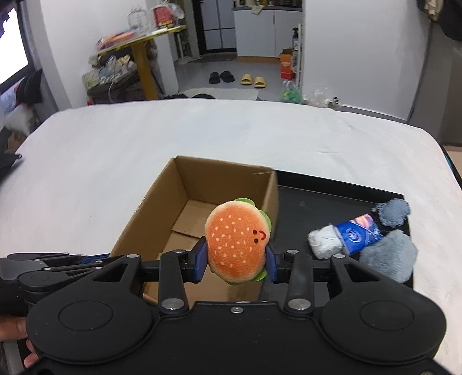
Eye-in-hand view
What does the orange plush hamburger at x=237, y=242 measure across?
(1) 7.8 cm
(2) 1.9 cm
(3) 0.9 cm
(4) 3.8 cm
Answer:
4
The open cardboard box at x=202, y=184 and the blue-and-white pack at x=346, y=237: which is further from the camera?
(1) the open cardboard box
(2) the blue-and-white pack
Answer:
1
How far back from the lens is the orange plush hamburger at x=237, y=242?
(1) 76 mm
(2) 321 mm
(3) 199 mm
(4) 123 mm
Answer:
4
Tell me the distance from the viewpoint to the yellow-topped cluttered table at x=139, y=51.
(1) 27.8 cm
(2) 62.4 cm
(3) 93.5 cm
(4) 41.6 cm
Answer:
3
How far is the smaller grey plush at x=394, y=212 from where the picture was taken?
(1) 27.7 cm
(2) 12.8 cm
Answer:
1
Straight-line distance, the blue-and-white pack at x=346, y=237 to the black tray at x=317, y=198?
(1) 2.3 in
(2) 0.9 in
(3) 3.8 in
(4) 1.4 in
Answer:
3
